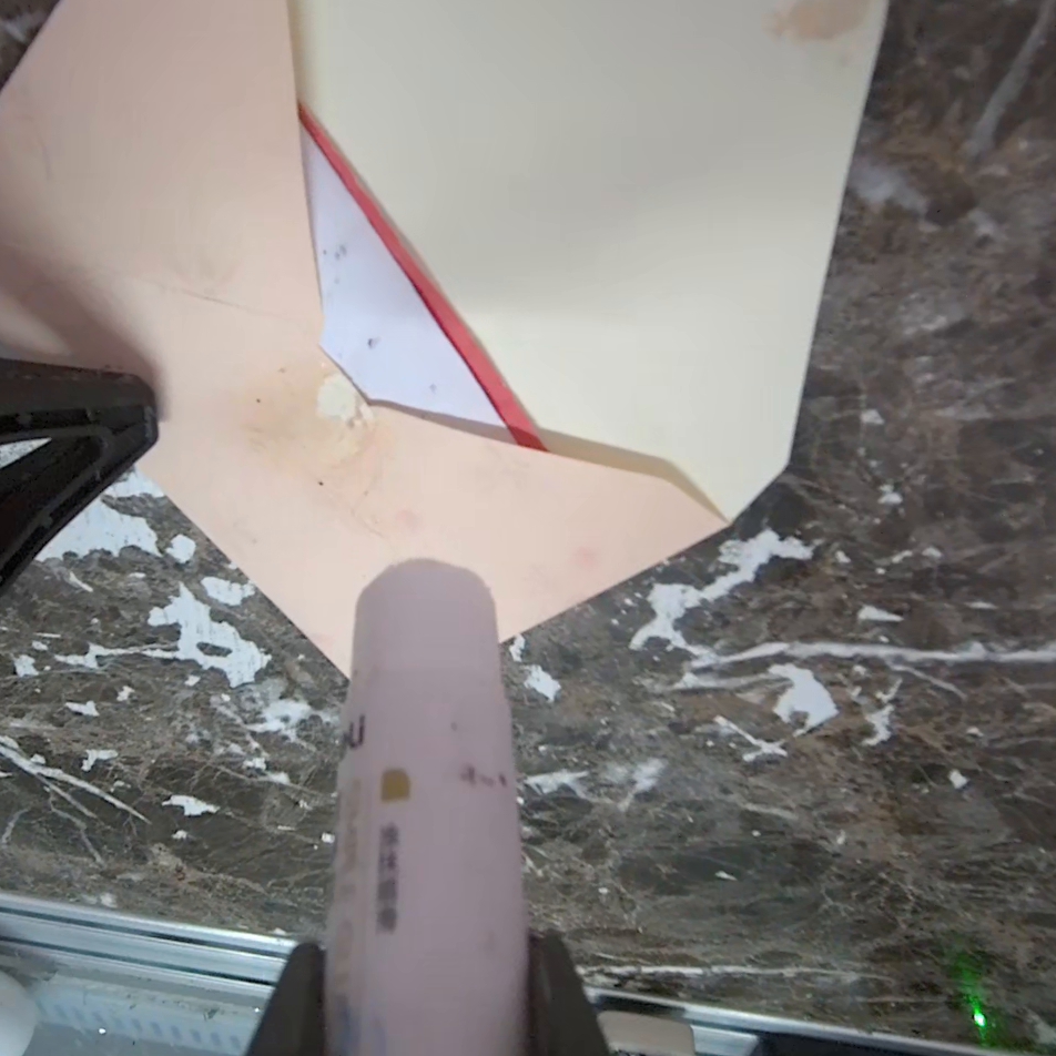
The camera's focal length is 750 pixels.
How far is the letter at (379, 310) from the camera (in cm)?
15.9
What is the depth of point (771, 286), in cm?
14.5
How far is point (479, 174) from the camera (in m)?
0.140
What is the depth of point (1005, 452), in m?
0.158
